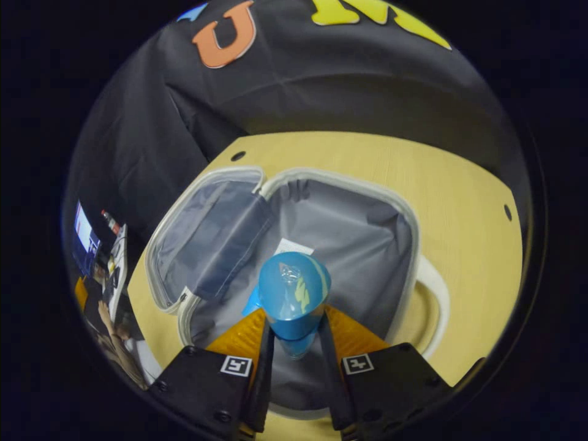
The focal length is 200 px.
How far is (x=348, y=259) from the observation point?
0.25 metres

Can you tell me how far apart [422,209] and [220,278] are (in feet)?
1.05

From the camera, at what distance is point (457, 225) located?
0.22 metres

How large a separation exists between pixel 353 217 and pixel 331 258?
7.4 centimetres

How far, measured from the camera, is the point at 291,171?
10.34 inches

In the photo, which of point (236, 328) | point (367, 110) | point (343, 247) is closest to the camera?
point (236, 328)

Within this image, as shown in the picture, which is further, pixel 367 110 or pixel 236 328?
pixel 367 110

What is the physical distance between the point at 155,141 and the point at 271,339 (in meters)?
0.78

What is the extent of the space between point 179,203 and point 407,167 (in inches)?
20.31

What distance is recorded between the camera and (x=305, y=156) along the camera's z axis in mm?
473

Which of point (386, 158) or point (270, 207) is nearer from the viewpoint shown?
point (270, 207)

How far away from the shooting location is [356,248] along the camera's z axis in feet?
0.83

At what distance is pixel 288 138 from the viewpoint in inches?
22.24

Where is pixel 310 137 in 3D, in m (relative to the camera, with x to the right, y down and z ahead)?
(0.050, -0.284, 0.529)

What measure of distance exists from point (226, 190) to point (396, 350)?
1.180 ft

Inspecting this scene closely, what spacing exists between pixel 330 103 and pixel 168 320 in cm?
68.7

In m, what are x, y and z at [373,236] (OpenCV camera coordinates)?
(0.111, 0.024, 0.251)

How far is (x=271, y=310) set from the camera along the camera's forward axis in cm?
8.0

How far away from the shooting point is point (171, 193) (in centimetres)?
61.7

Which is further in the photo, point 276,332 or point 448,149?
point 448,149

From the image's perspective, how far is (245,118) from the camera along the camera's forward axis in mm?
555

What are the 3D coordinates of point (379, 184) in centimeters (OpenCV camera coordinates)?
(16.2, -7.9, 33.4)

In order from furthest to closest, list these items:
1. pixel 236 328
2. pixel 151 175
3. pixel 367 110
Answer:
pixel 151 175 → pixel 367 110 → pixel 236 328
